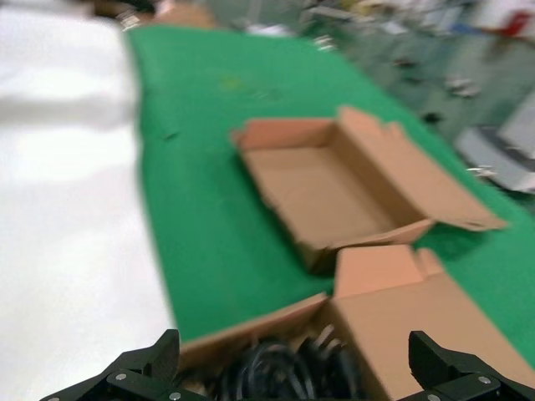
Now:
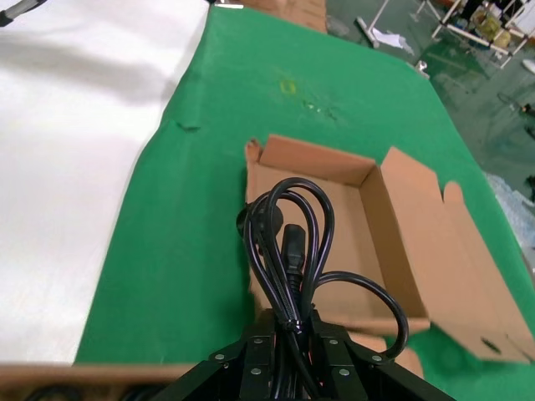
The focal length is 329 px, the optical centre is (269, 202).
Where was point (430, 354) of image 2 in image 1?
[437, 248]
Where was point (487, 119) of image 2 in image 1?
[372, 80]
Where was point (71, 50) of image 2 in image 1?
[15, 98]
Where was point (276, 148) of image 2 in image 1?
[255, 130]
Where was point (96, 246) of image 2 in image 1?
[147, 258]
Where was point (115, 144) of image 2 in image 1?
[110, 169]
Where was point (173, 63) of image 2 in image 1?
[117, 88]
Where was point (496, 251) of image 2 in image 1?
[441, 164]
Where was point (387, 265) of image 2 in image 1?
[378, 195]
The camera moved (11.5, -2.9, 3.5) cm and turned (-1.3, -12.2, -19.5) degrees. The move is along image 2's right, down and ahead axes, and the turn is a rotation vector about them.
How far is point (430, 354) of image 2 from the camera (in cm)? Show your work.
In image 1: (437, 248)
Lens distortion: small
Without the rotation = (437, 248) rotated by (1.3, 12.2, 19.5) degrees = (506, 320)
Parallax in x = 506 - 430 = 76 px
Pixels from centre = 506 - 269 = 237 px
Depth = (focal length · move right - pixels from centre · move ahead) / parallax = (329 · 11.5 - 237 · 3.5) / 76 = (3783.5 - 829.5) / 76 = 2954 / 76 = 38.9 cm
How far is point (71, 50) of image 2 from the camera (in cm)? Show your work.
In image 1: (15, 98)
Lens distortion: small
Without the rotation = (15, 98) rotated by (1.3, 12.2, 19.5) degrees = (152, 42)
Parallax in x = 152 - 71 = 81 px
Pixels from centre = 152 - 269 = -117 px
Depth = (focal length · move right - pixels from centre · move ahead) / parallax = (329 · 11.5 - (-117) · 3.5) / 81 = (3783.5 - (-409.5)) / 81 = 4193 / 81 = 51.8 cm
